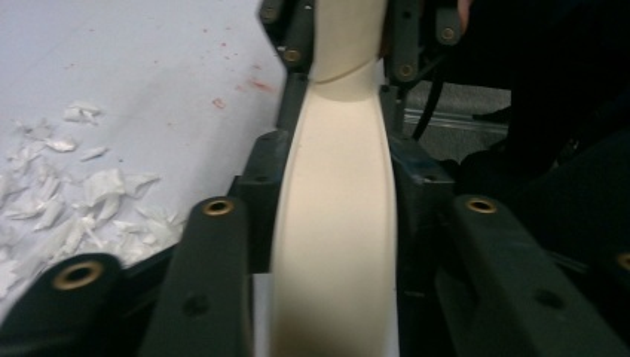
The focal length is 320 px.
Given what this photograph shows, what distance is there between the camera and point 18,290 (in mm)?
179

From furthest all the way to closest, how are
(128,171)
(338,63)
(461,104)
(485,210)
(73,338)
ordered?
(461,104), (128,171), (338,63), (485,210), (73,338)

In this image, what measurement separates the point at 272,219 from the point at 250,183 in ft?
0.035

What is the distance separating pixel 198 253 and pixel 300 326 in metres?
0.029

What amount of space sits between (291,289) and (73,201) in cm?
21.5

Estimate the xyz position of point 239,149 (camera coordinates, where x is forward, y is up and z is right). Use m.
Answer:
(0.256, 0.023, -0.058)

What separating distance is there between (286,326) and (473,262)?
4.3 centimetres

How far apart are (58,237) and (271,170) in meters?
0.190

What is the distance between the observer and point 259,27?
1.260ft

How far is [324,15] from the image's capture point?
0.104 metres

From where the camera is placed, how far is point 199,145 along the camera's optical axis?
0.257 meters

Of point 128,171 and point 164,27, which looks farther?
point 164,27

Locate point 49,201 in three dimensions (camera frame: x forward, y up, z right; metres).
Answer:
(0.217, -0.016, -0.179)

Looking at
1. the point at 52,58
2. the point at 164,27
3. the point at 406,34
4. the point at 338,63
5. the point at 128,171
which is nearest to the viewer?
the point at 338,63

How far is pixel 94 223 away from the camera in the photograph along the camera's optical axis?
20.7cm

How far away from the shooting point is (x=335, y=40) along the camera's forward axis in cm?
10.6

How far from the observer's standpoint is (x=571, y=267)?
0.069 metres

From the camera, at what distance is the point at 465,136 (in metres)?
1.123

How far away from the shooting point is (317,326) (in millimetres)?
72

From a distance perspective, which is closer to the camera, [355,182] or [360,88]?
[355,182]

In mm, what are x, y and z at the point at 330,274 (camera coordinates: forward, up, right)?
(73, -22, 4)

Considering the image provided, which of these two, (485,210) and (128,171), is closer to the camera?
(485,210)

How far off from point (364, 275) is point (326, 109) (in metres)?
0.056
